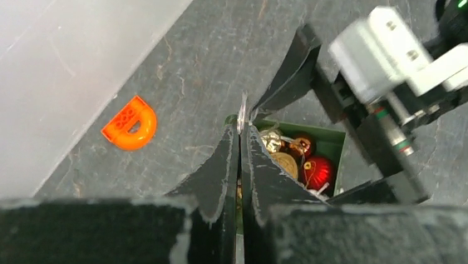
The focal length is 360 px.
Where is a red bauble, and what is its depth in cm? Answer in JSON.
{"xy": [318, 168], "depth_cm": 54.3}
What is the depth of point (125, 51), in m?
0.725
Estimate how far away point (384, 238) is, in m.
0.031
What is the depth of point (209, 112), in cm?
67.8
